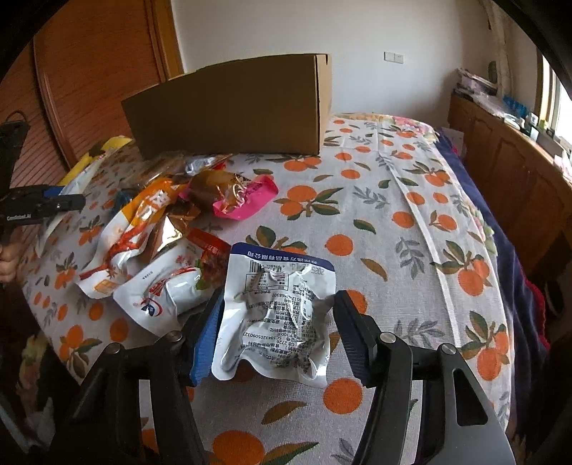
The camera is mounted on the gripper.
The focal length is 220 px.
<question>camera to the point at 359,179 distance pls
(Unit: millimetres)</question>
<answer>214mm</answer>
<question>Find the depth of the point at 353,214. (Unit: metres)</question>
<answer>0.179m</answer>
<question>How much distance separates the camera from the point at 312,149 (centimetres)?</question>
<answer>24.6cm</answer>
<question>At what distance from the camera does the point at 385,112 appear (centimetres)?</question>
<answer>160.0cm</answer>
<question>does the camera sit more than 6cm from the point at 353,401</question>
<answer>Yes</answer>
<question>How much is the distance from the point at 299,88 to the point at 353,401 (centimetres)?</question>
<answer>26.3cm</answer>
